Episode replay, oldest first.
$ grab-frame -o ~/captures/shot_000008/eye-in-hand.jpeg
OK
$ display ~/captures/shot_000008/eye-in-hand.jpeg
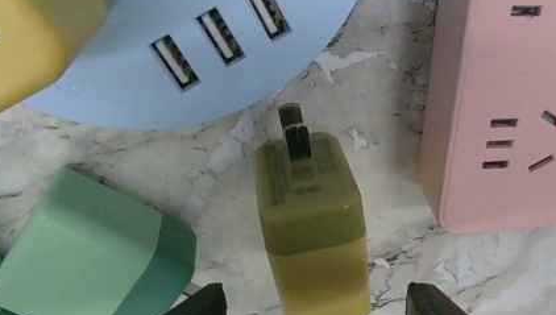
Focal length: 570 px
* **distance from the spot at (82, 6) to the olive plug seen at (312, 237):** 7.8 centimeters.
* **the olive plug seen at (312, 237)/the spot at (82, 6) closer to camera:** The spot at (82, 6).
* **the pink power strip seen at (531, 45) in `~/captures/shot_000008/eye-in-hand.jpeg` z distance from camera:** 14.1 centimeters.
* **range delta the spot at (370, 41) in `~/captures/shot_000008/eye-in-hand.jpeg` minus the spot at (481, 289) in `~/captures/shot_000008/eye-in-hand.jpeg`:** -4.7 centimeters.
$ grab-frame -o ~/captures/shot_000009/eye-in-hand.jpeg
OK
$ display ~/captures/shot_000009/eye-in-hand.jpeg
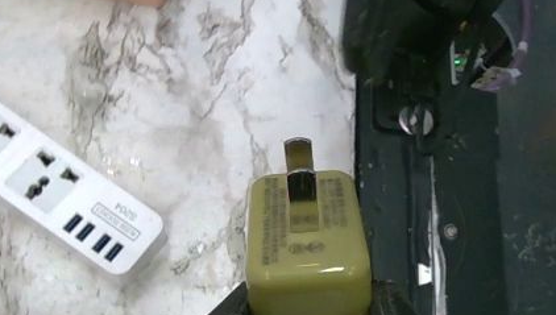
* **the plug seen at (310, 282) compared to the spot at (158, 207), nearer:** The plug seen at (310, 282).
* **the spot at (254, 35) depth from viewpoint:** 48.9 centimeters.
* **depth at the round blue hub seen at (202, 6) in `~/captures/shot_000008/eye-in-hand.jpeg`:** 13.0 centimeters.
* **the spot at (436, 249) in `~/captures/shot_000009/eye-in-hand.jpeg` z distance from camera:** 43.2 centimeters.
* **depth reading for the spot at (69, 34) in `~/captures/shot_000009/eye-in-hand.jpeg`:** 46.2 centimeters.
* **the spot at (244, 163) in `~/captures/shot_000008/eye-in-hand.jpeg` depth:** 18.0 centimeters.
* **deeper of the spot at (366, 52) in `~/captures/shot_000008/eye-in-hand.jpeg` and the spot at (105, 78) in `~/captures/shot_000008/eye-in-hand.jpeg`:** The spot at (366, 52) in `~/captures/shot_000008/eye-in-hand.jpeg`.
